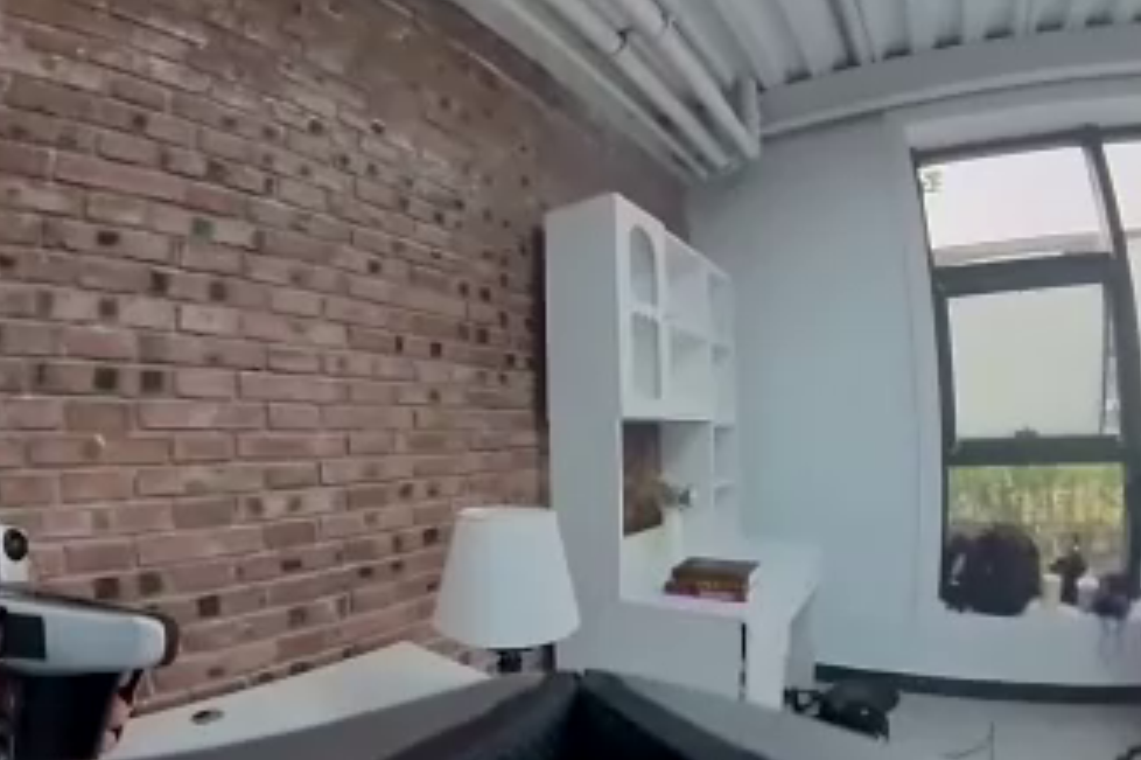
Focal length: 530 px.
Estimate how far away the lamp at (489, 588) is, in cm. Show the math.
True span ≈ 18.2 cm
Edges: (442, 588), (572, 588)
Apparent span = 572 − 442 = 130 px
Distance = focal length × true span / apparent span = 530 × 18.2 / 130 = 74.2 cm
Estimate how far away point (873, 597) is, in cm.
215.4
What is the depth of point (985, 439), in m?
2.104
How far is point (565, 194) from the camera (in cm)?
181.4
